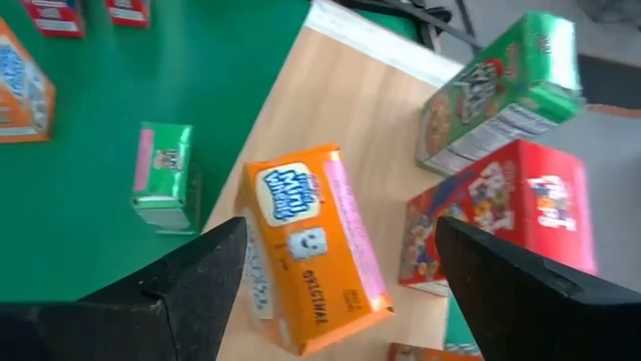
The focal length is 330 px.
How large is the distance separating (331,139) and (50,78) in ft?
1.16

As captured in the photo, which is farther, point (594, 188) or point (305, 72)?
point (594, 188)

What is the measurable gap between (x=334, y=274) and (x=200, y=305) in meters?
0.05

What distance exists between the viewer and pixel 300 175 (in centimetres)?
12.5

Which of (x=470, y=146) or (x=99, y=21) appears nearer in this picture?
(x=470, y=146)

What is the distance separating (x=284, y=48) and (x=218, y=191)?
246mm

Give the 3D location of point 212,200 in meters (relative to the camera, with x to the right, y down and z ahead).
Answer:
(-0.123, 0.025, 0.381)

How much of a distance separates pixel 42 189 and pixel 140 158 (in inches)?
6.69

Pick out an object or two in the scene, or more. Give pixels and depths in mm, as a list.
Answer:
- upright orange box [312, 246]: 116 mm

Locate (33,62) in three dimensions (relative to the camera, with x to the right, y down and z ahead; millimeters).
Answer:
(-295, -120, 335)

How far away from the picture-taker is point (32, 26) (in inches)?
15.70

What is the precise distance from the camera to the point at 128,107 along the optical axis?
1.292 feet

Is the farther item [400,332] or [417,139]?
[417,139]

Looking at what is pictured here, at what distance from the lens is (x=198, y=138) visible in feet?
1.33

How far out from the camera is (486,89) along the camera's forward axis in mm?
234

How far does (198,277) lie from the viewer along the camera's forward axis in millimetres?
72

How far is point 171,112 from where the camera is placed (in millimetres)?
407

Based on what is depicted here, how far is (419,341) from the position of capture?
24.0 centimetres
